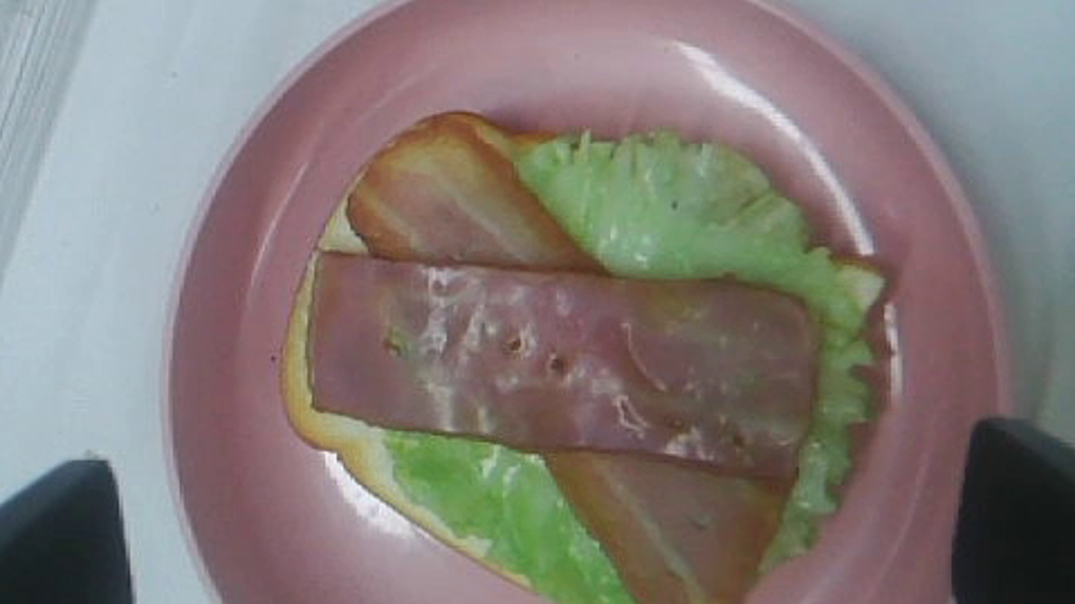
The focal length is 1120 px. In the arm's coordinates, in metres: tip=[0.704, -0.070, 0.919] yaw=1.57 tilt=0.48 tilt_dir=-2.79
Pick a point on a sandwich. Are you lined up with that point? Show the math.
Sandwich: at (582, 349)
Where the gripper would land: (614, 415)
Gap right in the picture: about -0.008 m
Gap up in the picture: about 0.015 m
Picture right, in the arm's axes = (cos(yaw), sin(yaw)) = (cos(1.57), sin(1.57)) = (0.001, 1.000)
Picture up, in the arm's axes = (-sin(yaw), cos(yaw)) = (-1.000, 0.001)
Move = gap right * picture right + gap up * picture up = -0.008 * (0.001, 1.000) + 0.015 * (-1.000, 0.001) = (-0.015, -0.008) m
Target = tip + move = (0.704, -0.070) + (-0.015, -0.008) = (0.689, -0.078) m
Distance to move = sqrt((-0.015)^2 + (-0.008)^2) = 0.017 m
Lined up (within 0.02 m)? 0.017 < 0.02, so yes
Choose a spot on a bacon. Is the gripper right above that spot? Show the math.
Bacon: at (687, 562)
Where the gripper would land: (614, 415)
Gap right in the picture: about 0.016 m
Gap up in the picture: about -0.033 m
Picture right, in the arm's axes = (cos(yaw), sin(yaw)) = (cos(1.57), sin(1.57)) = (0.001, 1.000)
Picture up, in the arm's axes = (-sin(yaw), cos(yaw)) = (-1.000, 0.001)
Move = gap right * picture right + gap up * picture up = 0.016 * (0.001, 1.000) + (-0.033) * (-1.000, 0.001) = (0.033, 0.016) m
Target = tip + move = (0.704, -0.070) + (0.033, 0.016) = (0.737, -0.054) m
Distance to move = sqrt(0.033^2 + 0.016^2) = 0.037 m
Lined up (within 0.02 m)? 0.037 >= 0.02, so no
